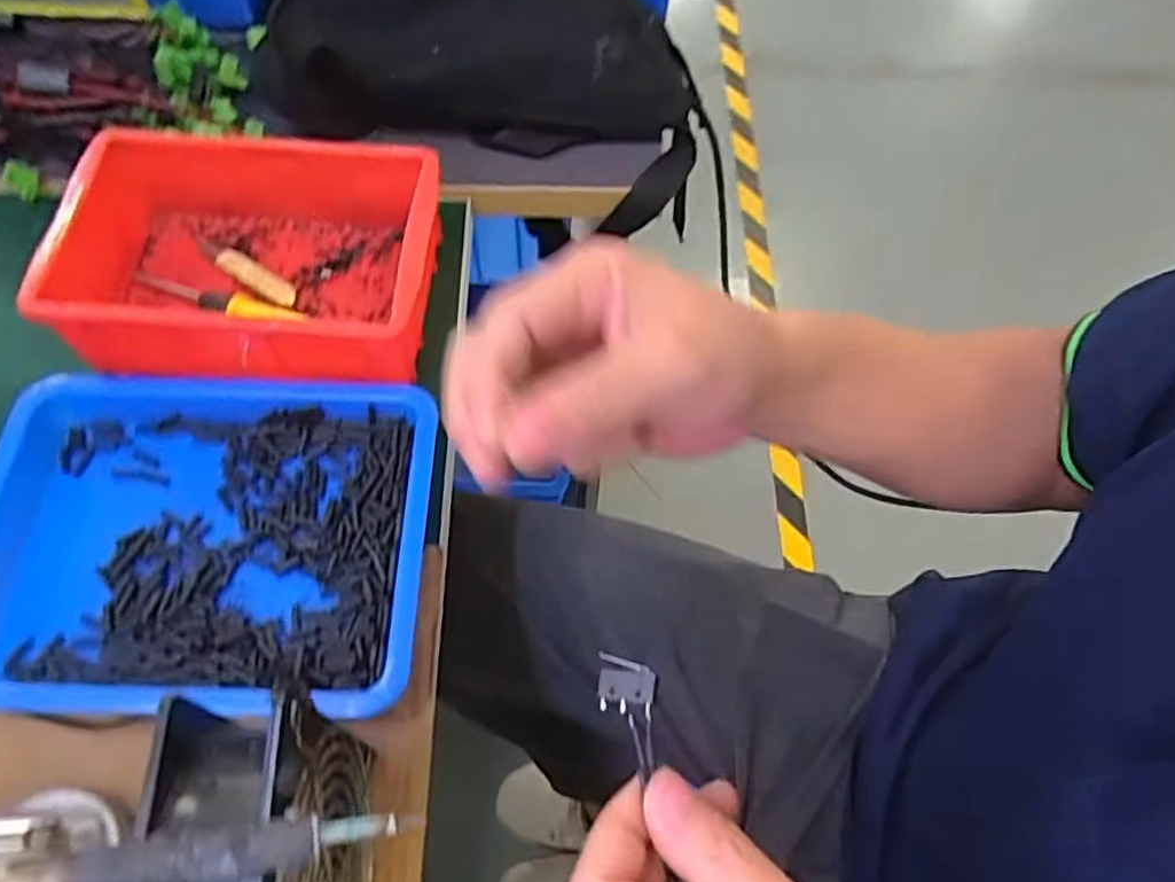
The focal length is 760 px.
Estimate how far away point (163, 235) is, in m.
0.401
